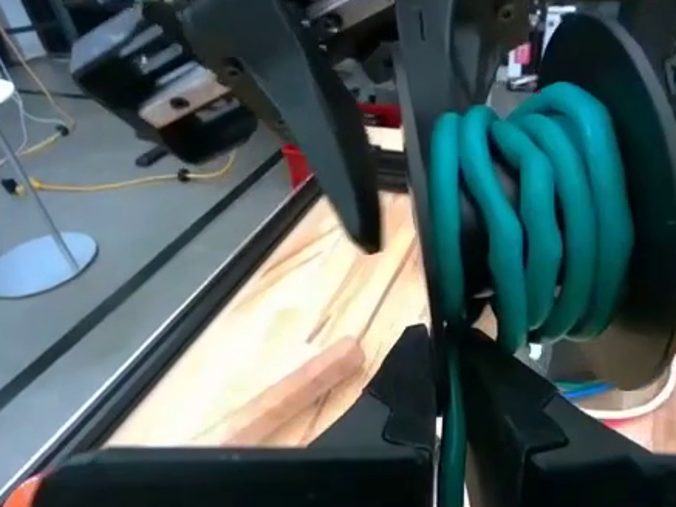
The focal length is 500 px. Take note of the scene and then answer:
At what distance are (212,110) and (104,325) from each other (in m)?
1.708

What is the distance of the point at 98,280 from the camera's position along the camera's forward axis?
75.68 inches

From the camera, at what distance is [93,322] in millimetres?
1737

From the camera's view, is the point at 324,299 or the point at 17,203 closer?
the point at 324,299

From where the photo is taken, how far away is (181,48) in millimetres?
169

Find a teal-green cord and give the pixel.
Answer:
[536,200]

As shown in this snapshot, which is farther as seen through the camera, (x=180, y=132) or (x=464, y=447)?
(x=180, y=132)

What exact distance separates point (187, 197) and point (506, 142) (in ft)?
7.849

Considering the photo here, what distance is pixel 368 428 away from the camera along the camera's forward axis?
0.062m

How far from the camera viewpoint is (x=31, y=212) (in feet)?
7.945

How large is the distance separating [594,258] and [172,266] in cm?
196.2

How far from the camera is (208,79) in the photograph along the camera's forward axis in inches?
6.89

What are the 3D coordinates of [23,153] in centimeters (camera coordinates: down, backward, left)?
(-56.1, -299.9, 176.2)

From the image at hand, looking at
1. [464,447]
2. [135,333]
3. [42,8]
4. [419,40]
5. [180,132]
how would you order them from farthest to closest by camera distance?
[42,8] > [135,333] > [180,132] > [419,40] > [464,447]

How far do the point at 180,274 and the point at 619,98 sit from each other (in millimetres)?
1913

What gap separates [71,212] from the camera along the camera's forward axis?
2.383 meters

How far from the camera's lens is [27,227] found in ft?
7.564

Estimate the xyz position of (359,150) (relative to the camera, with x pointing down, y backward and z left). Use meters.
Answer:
(-0.027, -0.130, -0.006)
